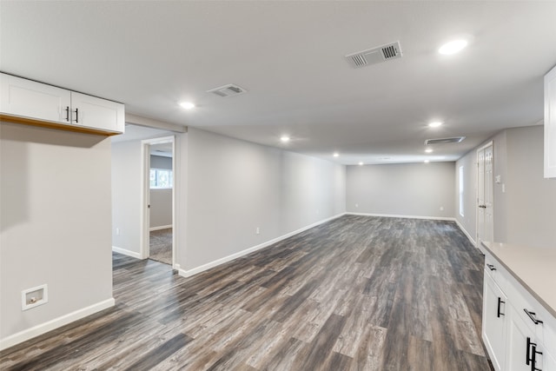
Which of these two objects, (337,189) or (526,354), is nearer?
(526,354)

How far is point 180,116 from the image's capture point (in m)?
3.22

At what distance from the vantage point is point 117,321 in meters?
2.57

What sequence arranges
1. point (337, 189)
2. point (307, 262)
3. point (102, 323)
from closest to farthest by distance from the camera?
point (102, 323), point (307, 262), point (337, 189)

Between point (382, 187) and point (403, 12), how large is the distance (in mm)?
9712

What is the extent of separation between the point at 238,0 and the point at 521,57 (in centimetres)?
192

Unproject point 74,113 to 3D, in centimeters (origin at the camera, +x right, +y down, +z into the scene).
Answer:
(-194, -69, 231)

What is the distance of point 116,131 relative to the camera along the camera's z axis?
2643 millimetres

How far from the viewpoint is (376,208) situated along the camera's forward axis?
10.3m

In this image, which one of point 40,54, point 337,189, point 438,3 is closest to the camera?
point 438,3

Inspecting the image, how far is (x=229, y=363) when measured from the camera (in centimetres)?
198

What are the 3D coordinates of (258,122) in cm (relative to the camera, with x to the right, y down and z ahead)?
(-28, -90, 346)

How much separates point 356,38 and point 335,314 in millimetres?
2669

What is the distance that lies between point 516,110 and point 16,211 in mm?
5331

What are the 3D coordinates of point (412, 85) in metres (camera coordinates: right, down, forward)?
(1.17, -0.87, 2.12)

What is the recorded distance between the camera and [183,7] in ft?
3.94

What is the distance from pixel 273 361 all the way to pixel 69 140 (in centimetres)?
293

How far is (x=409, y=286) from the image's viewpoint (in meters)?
3.46

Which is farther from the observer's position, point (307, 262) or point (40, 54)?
point (307, 262)

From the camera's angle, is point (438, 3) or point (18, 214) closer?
point (438, 3)

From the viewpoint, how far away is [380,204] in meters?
10.2

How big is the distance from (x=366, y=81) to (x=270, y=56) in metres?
0.88

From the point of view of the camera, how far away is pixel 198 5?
1188mm
